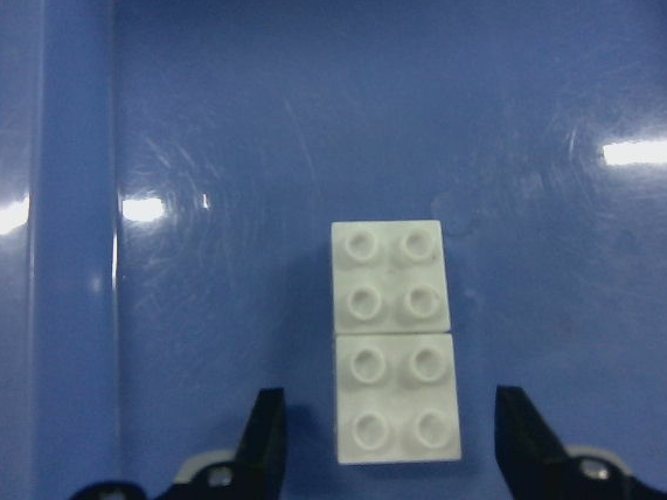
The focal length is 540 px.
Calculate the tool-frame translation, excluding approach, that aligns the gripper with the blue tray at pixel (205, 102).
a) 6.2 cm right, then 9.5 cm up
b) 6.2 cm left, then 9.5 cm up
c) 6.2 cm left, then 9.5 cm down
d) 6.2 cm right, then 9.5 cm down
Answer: b
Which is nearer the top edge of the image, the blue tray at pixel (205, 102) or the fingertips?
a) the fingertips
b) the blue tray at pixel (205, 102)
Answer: b
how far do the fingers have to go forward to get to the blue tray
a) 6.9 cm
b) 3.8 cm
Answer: b
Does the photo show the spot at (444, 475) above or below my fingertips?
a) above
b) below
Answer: b
